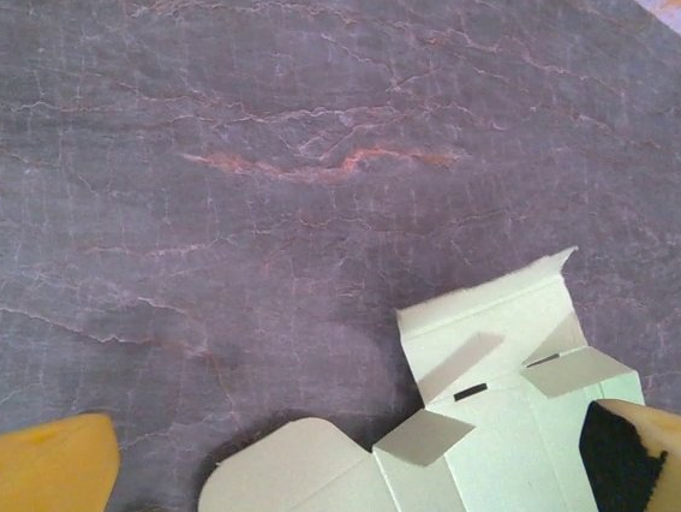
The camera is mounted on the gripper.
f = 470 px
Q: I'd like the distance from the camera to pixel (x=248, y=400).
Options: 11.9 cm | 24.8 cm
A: 24.8 cm
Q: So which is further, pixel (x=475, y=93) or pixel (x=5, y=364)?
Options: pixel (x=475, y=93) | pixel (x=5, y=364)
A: pixel (x=475, y=93)
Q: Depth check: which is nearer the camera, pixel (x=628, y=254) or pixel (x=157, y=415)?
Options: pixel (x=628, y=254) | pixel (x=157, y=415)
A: pixel (x=157, y=415)
